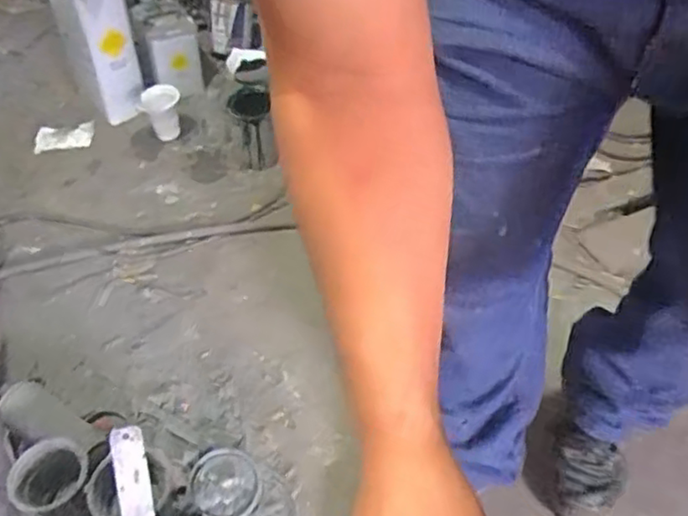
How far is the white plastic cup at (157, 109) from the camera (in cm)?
144.0
